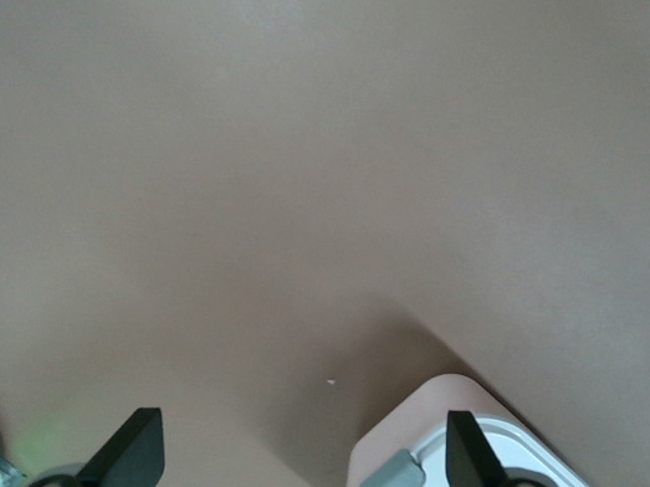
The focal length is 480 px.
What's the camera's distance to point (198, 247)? ~0.554 m
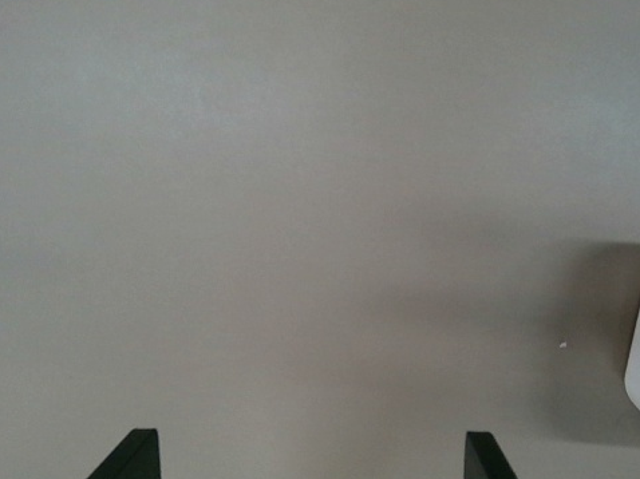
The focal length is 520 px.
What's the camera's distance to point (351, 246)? ~0.599 m
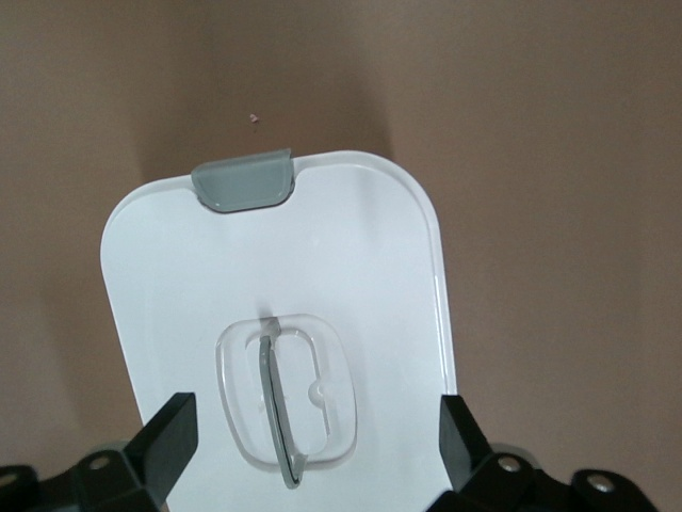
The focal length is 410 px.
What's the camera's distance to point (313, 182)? ~0.258 m
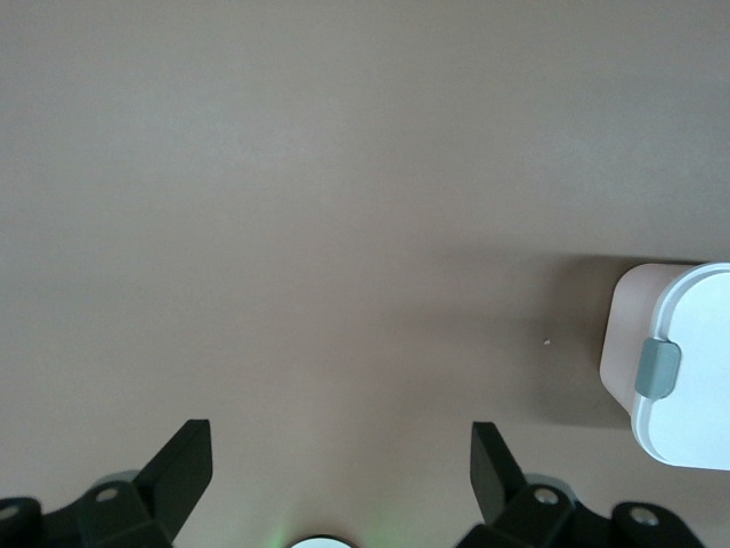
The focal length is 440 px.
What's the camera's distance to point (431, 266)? ~0.610 m
